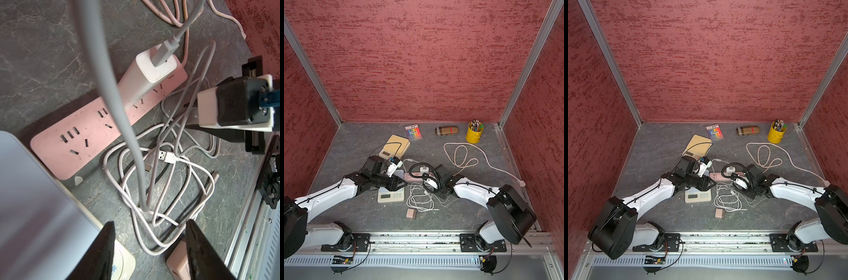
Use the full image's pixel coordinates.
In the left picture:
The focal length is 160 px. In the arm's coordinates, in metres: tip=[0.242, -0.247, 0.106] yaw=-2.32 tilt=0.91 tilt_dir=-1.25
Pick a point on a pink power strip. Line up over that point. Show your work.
Pink power strip: at (82, 140)
Spot straight below the gripper: (104, 211)
Offset right in the image ≈ -0.034 m
Offset up in the image ≈ 0.064 m
Image right, in the arm's axes = (cos(yaw), sin(yaw)) = (cos(-2.32), sin(-2.32)) = (-0.681, -0.732)
Image up, in the arm's axes = (-sin(yaw), cos(yaw)) = (0.732, -0.681)
Move = offset right × image right + offset up × image up = -0.034 × (-0.681, -0.732) + 0.064 × (0.732, -0.681) = (0.070, -0.019) m
Target = tip + move = (0.242, -0.247) + (0.070, -0.019) = (0.312, -0.266) m
Distance to move = √(0.070² + (-0.019)²) = 0.073 m
Lined up to begin with (within 0.02 m)? 0.073 ≥ 0.02, so no
